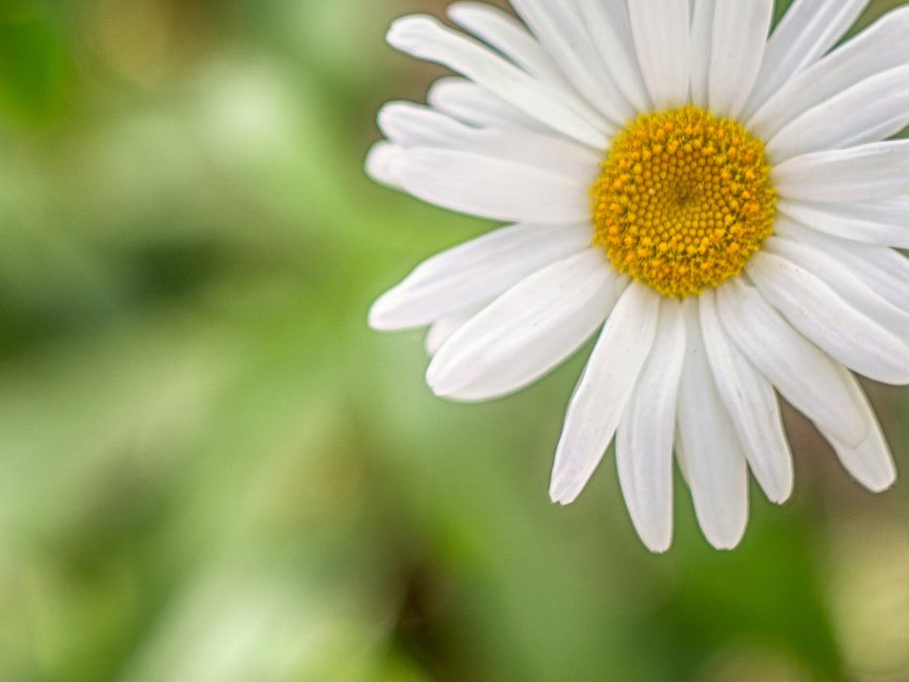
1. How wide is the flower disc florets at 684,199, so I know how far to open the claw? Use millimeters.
About 15 mm.
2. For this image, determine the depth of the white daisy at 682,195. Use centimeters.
About 14 cm.
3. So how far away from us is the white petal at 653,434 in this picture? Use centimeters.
About 13 cm.
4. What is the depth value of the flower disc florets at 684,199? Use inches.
About 5 in.
